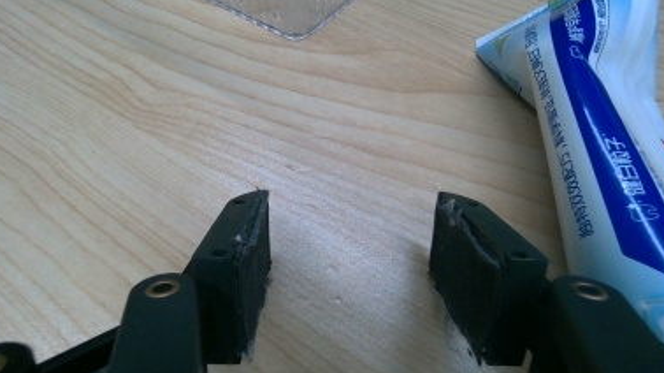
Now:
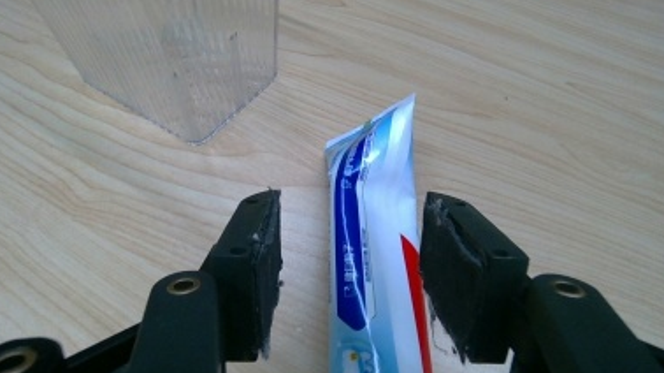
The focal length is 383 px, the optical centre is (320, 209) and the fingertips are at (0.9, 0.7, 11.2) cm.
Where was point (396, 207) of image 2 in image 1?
[640, 102]
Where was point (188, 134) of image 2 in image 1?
[285, 27]
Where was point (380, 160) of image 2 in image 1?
[621, 25]
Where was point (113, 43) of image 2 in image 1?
out of view
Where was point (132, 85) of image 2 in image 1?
out of view
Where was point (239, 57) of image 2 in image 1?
out of view
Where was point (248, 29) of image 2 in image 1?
out of view
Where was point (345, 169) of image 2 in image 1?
[569, 34]
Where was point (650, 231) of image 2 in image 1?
out of view
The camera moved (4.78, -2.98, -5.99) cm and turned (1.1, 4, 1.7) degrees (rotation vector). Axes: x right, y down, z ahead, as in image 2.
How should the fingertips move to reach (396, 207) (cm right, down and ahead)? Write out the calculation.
Match in image 1: (640, 102)
Lens distortion: small
With the camera's turn undone = (640, 102) rotated by (-1.1, -4, -1.7) degrees = (593, 107)
Shift in x = 593 - 396 = 197 px
Pixels from centre = 593 - 320 = 273 px
Depth = (focal length × move right - pixels from centre × move ahead) / shift = (383 × 4.78 - 273 × (-5.99)) / 197 = (1830.74 - (-1635.27)) / 197 = 3466.01 / 197 = 17.6 cm
Right of the camera = (x - centre x) × depth / focal length = (396 - 320) × 17.6 / 383 = 3.5 cm
Down from the camera = (y - centre y) × depth / focal length = (207 - 209) × 17.6 / 383 = -0.1 cm
Offset = (right, down, depth) - fingertips = (3.5, -0.1, 17.6) - (0.9, 0.7, 11.2) = (2.6, -0.8, 6.4) cm
If I closed now, would that point be between the fingertips? no
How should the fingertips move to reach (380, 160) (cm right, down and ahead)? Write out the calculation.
Match in image 1: (621, 25)
Lens distortion: small
With the camera's turn undone = (621, 25) rotated by (-1.1, -4, -1.7) degrees = (573, 35)
Shift in x = 573 - 380 = 193 px
Pixels from centre = 573 - 320 = 253 px
Depth = (focal length × move right - pixels from centre × move ahead) / shift = (383 × 4.78 - 253 × (-5.99)) / 193 = (1830.74 - (-1515.47)) / 193 = 3346.21 / 193 = 17.3 cm
Right of the camera = (x - centre x) × depth / focal length = (380 - 320) × 17.3 / 383 = 2.7 cm
Down from the camera = (y - centre y) × depth / focal length = (160 - 209) × 17.3 / 383 = -2.2 cm
Offset = (right, down, depth) - fingertips = (2.7, -2.2, 17.3) - (0.9, 0.7, 11.2) = (1.8, -2.9, 6.1) cm
If I closed now, would that point be between the fingertips? no
